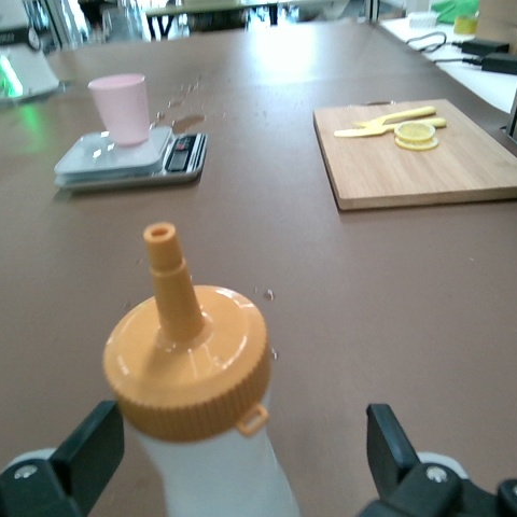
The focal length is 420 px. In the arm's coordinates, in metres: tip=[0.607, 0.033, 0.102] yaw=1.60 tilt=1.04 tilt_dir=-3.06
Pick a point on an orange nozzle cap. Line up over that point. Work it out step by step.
Orange nozzle cap: pixel (189, 361)
Going straight down, the gripper lands at: (248, 411)
Error right in the picture: about -0.011 m
Error up in the picture: about -0.014 m (measured in the arm's xy plane; from this camera angle, the point appears above the landing spot)
Picture right, in the arm's axes = (cos(yaw), sin(yaw)) = (cos(1.60), sin(1.60)) = (-0.029, 1.000)
Picture up, in the arm's axes = (-sin(yaw), cos(yaw)) = (-1.000, -0.029)
Move = error right * picture right + error up * picture up = -0.011 * (-0.029, 1.000) + (-0.014) * (-1.000, -0.029) = (0.014, -0.011) m
Goal = tip + move = (0.607, 0.033) + (0.014, -0.011) = (0.621, 0.022) m
Distance to move = sqrt(0.014^2 + (-0.011)^2) = 0.018 m
Lined up before the move (within 0.02 m)? 0.018 < 0.02, so yes
